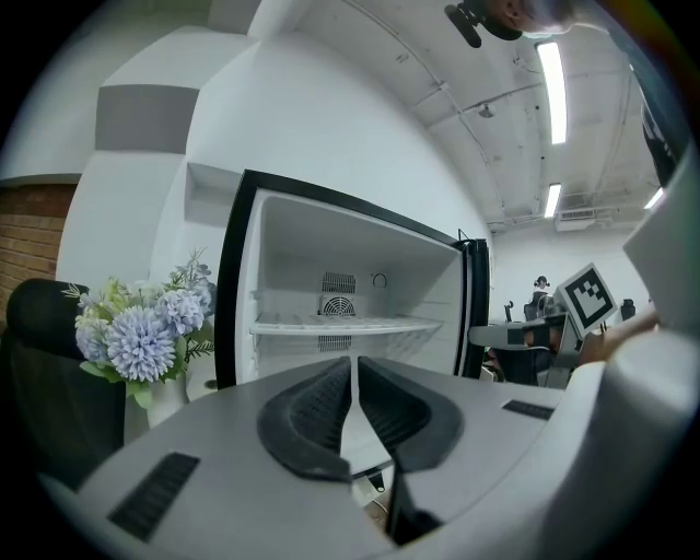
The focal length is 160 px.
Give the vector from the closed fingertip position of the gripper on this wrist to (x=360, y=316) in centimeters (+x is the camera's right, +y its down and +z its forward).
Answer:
(1.5, 4.6, 31.1)

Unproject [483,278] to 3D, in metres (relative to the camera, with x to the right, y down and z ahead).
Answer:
(0.258, 0.000, 0.271)

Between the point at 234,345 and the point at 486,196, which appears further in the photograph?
the point at 486,196

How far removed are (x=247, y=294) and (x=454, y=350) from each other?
1.202 feet

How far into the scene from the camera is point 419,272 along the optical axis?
0.39m

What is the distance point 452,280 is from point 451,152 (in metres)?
2.27

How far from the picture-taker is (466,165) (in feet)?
5.58

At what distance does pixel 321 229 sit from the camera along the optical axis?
0.752 feet

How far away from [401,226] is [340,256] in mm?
172

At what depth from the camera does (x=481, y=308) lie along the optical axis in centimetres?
26.8

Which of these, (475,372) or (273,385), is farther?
(475,372)

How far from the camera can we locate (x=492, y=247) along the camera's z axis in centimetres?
295.2

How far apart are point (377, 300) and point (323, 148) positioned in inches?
26.49

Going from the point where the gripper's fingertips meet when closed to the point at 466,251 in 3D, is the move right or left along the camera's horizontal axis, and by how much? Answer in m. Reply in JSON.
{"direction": "right", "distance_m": 0.226}

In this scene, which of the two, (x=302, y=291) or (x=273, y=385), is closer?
(x=273, y=385)

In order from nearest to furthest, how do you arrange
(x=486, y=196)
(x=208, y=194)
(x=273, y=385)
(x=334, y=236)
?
1. (x=273, y=385)
2. (x=334, y=236)
3. (x=208, y=194)
4. (x=486, y=196)

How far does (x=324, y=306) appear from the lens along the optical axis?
0.38 meters

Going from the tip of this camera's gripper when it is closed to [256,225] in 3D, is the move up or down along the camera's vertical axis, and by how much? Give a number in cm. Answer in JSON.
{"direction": "up", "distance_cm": 10.8}

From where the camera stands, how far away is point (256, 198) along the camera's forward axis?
14.8cm

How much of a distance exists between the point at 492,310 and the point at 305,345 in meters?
4.33

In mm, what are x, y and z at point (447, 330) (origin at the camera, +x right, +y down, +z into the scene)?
(202, 110, 309)

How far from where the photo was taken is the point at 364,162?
0.74 m

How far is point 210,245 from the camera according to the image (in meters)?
0.47

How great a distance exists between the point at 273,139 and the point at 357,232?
0.59 metres

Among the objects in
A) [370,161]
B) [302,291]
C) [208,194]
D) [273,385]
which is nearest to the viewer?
[273,385]

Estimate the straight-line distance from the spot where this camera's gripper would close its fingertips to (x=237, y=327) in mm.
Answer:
121

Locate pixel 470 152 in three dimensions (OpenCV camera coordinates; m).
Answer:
(1.471, -1.559, 1.471)
